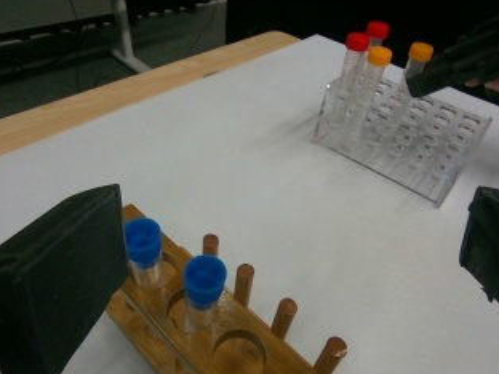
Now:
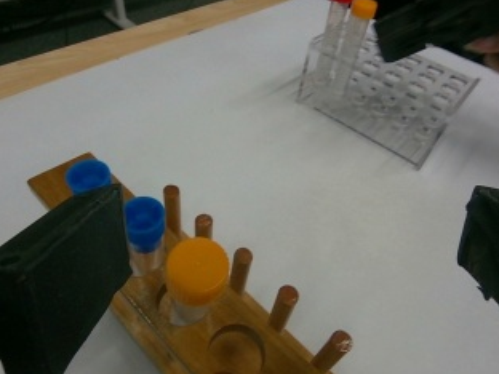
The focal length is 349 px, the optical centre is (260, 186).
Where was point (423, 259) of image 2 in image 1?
[450, 300]
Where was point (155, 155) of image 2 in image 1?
[179, 198]
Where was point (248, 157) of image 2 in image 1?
[270, 198]
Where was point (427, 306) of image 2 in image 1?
[460, 349]
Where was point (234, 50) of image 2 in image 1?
[248, 92]
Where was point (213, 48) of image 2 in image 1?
[228, 90]
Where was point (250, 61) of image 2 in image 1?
[264, 102]
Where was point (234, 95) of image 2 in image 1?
[251, 136]
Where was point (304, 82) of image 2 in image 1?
[320, 124]
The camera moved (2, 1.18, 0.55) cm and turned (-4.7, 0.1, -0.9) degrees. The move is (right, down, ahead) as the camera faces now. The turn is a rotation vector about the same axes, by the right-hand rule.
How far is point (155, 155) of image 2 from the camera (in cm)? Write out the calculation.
In image 1: (179, 198)
Lens distortion: small
With the camera's turn undone = (179, 198) rotated by (4.7, -0.1, 0.9) degrees = (178, 168)
Parallax in x = 178 − 155 = 23 px
Pixels from centre = 178 − 260 = -82 px
Depth = (focal length × move right − pixels from centre × move ahead) ÷ parallax = (349 × 2 − (-82) × 0.55) ÷ 23 = (698 − (-45.1)) ÷ 23 = 743.1 ÷ 23 = 32.3 cm
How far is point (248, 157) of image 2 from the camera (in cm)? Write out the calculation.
In image 1: (270, 198)
Lens distortion: small
With the camera's turn undone = (270, 198) rotated by (4.7, -0.1, 0.9) degrees = (269, 170)
Parallax in x = 269 − 248 = 21 px
Pixels from centre = 269 − 260 = 9 px
Depth = (focal length × move right − pixels from centre × move ahead) ÷ parallax = (349 × 2 − 9 × 0.55) ÷ 21 = (698 − 4.95) ÷ 21 = 693.05 ÷ 21 = 33.0 cm
